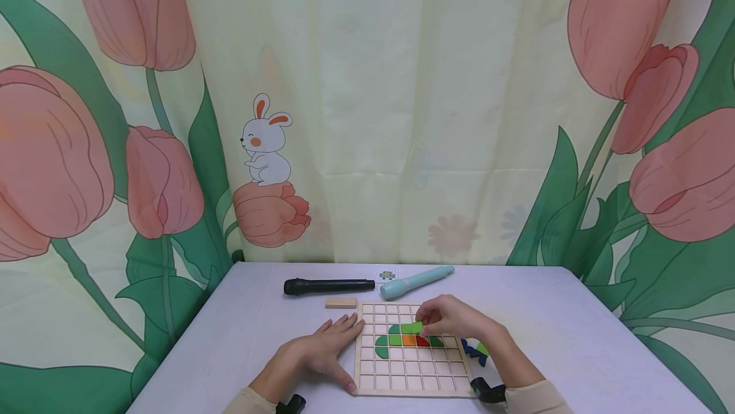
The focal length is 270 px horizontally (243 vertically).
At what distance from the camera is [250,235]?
2.544 feet

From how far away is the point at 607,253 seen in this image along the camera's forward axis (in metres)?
0.68

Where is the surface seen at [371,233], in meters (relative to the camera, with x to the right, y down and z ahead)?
(0.022, 0.086, 0.787)

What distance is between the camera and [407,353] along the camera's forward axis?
0.55 meters

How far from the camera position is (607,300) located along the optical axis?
67.9 centimetres

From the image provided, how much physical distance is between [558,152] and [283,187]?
700 millimetres

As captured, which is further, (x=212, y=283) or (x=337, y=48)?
(x=212, y=283)

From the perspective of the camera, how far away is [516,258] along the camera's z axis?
80.6 centimetres

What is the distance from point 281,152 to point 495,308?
0.68m

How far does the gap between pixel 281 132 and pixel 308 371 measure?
1.873 ft

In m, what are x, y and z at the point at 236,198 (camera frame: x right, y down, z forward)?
(-0.340, -0.025, 0.718)

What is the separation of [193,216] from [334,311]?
1.417 ft

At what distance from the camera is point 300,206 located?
2.522ft

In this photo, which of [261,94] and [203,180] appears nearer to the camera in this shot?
[261,94]

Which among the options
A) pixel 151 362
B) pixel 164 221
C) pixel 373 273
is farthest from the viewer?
pixel 373 273

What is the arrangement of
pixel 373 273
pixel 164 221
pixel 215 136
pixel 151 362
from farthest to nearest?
pixel 373 273 > pixel 215 136 > pixel 164 221 > pixel 151 362

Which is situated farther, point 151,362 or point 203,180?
point 203,180

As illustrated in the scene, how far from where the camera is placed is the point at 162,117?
57.1 centimetres

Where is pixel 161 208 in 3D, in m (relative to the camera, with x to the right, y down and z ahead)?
(-0.453, 0.004, 0.601)

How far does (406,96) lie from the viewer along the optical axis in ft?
1.93

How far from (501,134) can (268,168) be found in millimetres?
581

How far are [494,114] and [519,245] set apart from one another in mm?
422

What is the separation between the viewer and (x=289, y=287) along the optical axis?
69.4 cm
